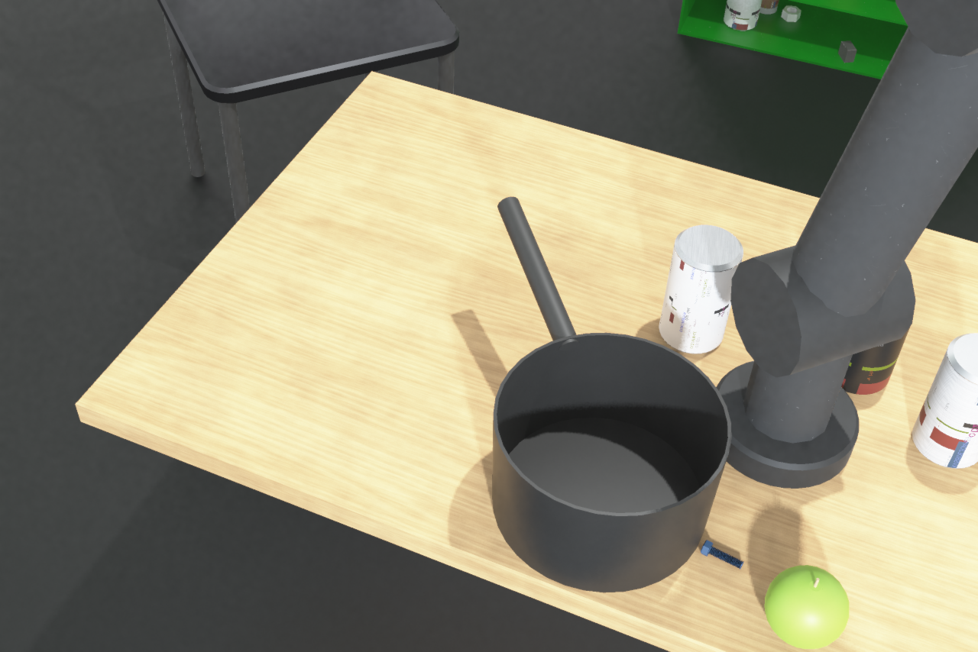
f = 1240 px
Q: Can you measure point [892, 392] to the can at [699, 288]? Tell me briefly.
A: About 226 mm.
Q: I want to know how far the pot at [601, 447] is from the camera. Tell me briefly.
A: 1164 mm.
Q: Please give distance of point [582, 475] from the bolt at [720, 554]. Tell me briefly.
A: 144 mm
